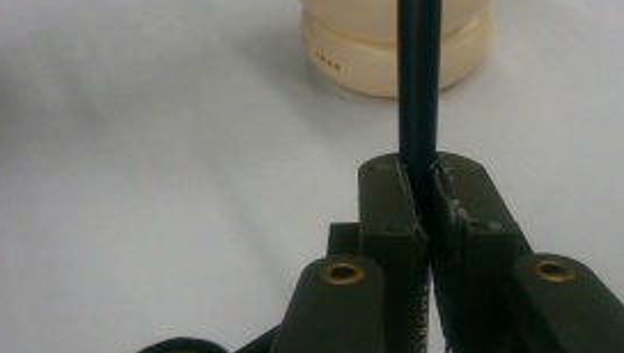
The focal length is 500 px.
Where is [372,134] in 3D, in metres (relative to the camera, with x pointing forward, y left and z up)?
(0.245, -0.030, 0.021)

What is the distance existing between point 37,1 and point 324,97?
0.748 feet

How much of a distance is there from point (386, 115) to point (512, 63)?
0.270ft

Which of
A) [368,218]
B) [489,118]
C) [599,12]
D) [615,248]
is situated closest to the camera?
[368,218]

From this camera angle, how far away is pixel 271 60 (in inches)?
11.61

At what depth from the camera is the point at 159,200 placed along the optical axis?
233mm

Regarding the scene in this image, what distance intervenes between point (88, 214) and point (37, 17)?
188 millimetres

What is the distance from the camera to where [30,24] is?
13.81 inches

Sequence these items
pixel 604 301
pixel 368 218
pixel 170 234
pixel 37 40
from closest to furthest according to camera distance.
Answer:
1. pixel 604 301
2. pixel 368 218
3. pixel 170 234
4. pixel 37 40

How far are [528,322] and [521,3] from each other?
295 millimetres

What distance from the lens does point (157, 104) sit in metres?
0.28

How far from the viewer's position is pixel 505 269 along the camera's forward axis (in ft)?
0.25

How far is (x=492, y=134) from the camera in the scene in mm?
235

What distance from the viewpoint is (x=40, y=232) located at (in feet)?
0.75

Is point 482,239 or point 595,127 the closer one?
point 482,239

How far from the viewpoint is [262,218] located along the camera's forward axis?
0.22m

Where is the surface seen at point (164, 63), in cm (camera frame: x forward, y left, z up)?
(30.5, 8.3, 6.4)

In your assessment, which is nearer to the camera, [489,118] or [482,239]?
[482,239]

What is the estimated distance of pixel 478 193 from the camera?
0.298 ft

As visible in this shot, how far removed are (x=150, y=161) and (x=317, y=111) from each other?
0.09m

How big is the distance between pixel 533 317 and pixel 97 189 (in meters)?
0.22

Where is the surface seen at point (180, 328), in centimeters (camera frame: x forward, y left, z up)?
(18.8, 4.8, -5.7)

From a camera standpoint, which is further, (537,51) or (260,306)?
(537,51)
